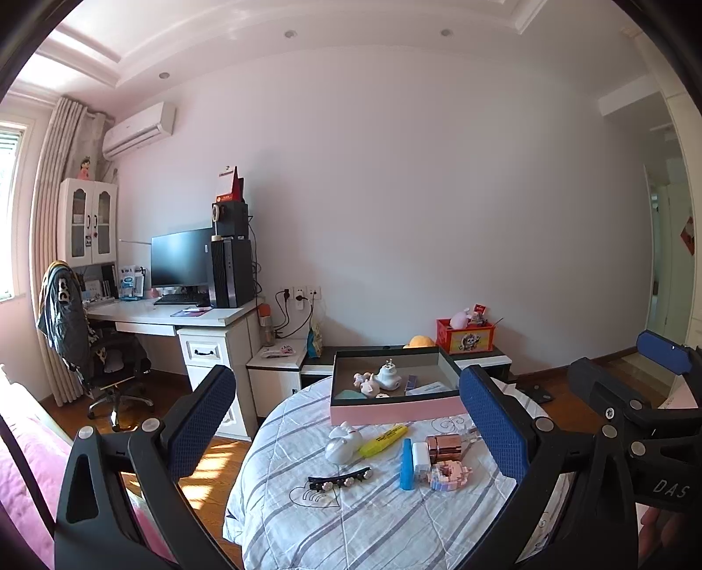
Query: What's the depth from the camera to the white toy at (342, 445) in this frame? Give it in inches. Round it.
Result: 14
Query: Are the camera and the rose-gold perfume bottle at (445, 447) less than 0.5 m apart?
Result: Yes.
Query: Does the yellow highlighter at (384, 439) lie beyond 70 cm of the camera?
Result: No.
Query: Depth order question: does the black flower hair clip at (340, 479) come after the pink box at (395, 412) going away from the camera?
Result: No.
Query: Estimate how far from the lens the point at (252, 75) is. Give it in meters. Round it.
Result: 1.49
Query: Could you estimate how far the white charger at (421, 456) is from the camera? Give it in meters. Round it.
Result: 0.32
